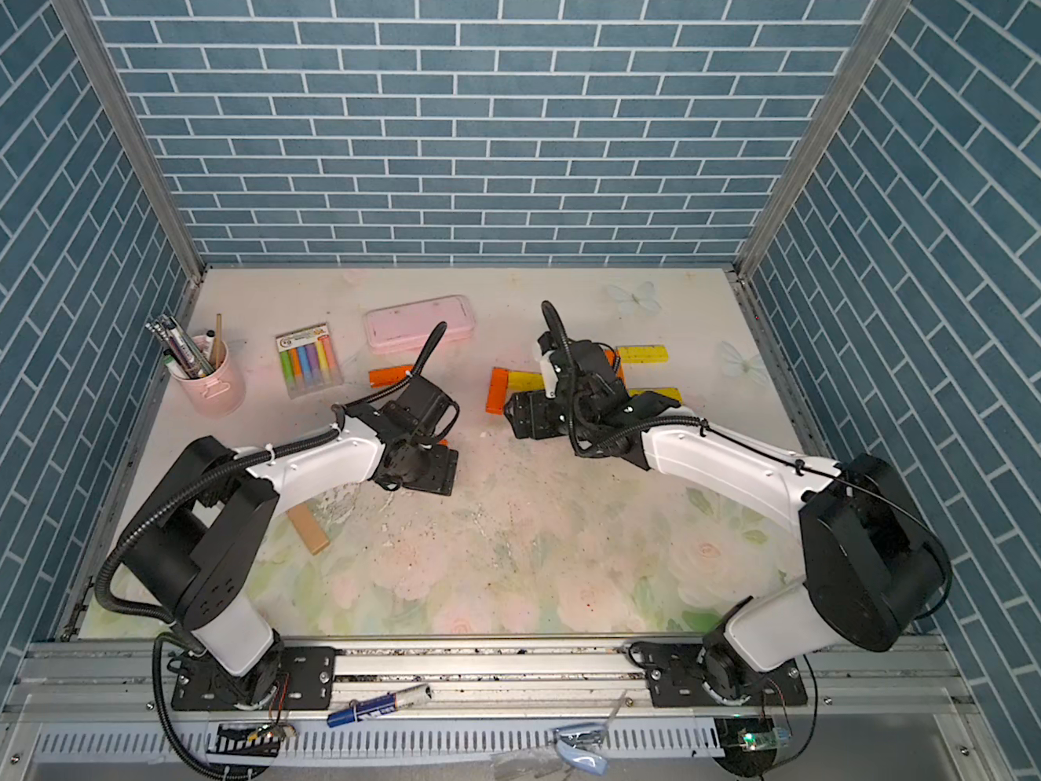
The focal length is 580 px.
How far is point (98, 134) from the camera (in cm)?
94.7
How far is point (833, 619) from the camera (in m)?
0.48
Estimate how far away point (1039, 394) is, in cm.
65.3
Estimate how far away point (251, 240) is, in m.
1.22
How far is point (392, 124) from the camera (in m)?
1.01
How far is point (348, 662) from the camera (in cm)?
77.4
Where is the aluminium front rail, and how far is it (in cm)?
(92, 698), 74.0 cm
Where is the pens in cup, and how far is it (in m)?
(182, 353), 0.932 m
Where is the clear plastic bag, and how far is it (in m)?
(580, 744), 0.697 m
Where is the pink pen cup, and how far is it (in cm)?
(220, 394), 94.2 cm
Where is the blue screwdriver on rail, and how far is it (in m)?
(370, 707), 0.717 m
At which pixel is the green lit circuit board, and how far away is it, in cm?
(750, 743), 71.4 cm
